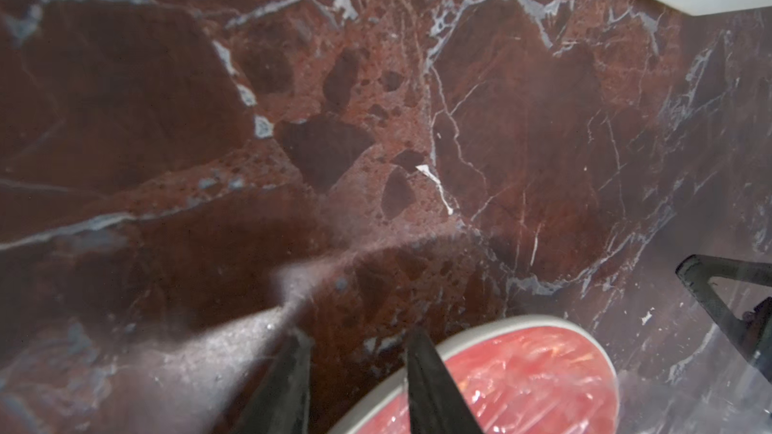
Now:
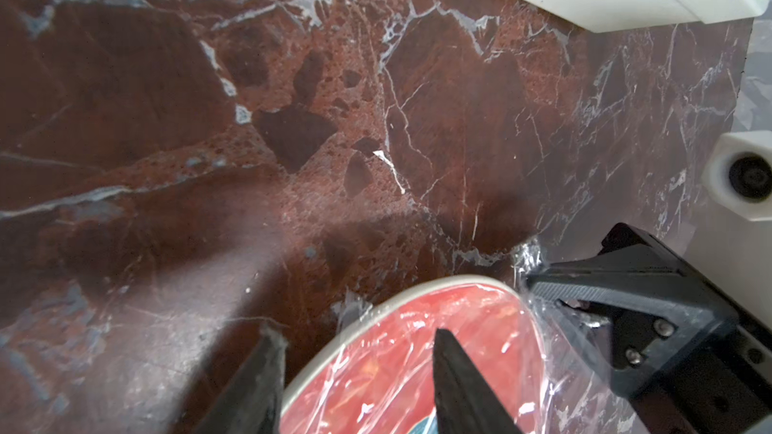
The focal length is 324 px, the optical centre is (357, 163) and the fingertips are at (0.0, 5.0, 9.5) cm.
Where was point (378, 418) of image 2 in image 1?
out of view
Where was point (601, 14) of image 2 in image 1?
out of view
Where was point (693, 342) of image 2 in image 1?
out of view
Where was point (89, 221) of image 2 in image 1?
[90, 253]
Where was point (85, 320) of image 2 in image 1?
[88, 361]
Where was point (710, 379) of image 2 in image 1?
out of view
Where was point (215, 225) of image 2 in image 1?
[232, 255]
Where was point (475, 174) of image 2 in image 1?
[537, 189]
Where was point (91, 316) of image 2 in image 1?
[94, 357]
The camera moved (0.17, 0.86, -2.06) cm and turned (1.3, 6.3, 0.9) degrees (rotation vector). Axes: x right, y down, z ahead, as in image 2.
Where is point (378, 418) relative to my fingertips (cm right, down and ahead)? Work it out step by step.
Match in image 1: out of view, so can't triangulate
Depth ~ 15.0 cm
Right of the camera ~ 1.0 cm
Down from the camera ~ 11.1 cm
Offset = (right, down, depth) - fingertips = (1.0, 11.1, 15.0) - (0.0, 5.0, 9.5) = (1.0, 6.1, 5.5) cm
Between the fingers? no
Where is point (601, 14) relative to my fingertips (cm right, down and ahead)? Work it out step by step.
Match in image 1: out of view, so can't triangulate
Depth ~ 18.2 cm
Right of the camera ~ 13.7 cm
Down from the camera ~ -7.9 cm
Offset = (right, down, depth) - fingertips = (13.7, -7.9, 18.2) - (0.0, 5.0, 9.5) = (13.7, -12.9, 8.7) cm
Between the fingers? no
